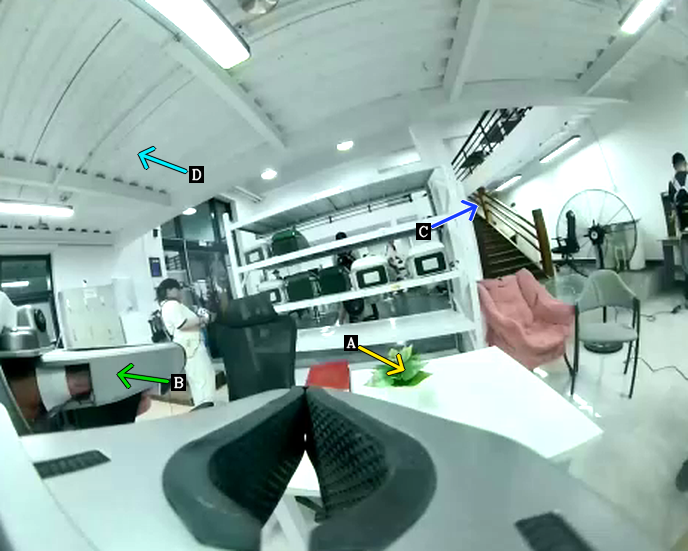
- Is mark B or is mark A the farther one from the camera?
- Mark A
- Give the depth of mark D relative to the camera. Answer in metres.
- Approximately 1.58 meters
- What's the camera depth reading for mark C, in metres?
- Approximately 6.30 meters
